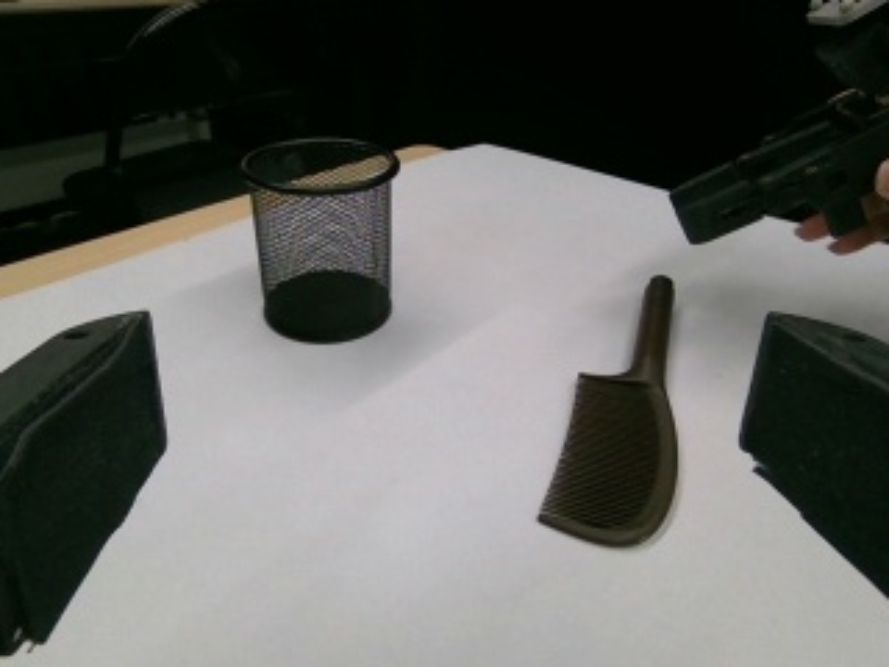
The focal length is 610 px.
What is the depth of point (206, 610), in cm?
21.9
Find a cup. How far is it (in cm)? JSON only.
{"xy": [320, 237], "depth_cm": 32.7}
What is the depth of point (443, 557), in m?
0.24
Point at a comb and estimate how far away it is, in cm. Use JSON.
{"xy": [623, 429], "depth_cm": 29.6}
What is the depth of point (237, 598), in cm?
22.3
